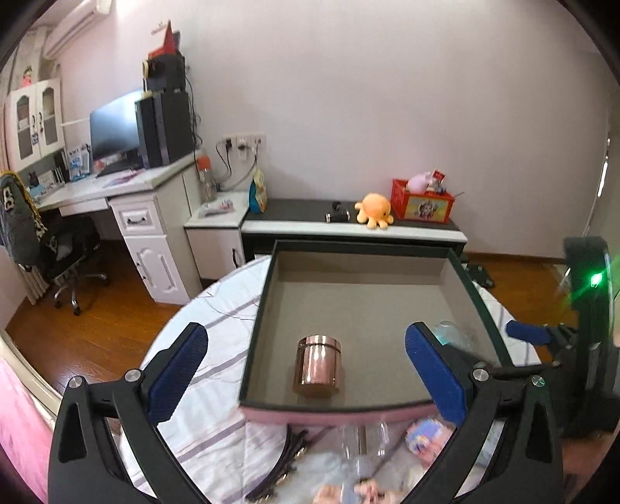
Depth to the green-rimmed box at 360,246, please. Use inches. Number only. 13.7
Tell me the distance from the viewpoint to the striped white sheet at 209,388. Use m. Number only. 0.215
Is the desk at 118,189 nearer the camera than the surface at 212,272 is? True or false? true
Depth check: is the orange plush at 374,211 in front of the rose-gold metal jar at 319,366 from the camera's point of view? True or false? false
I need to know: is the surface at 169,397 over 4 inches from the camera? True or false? false
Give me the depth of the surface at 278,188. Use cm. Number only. 135.9
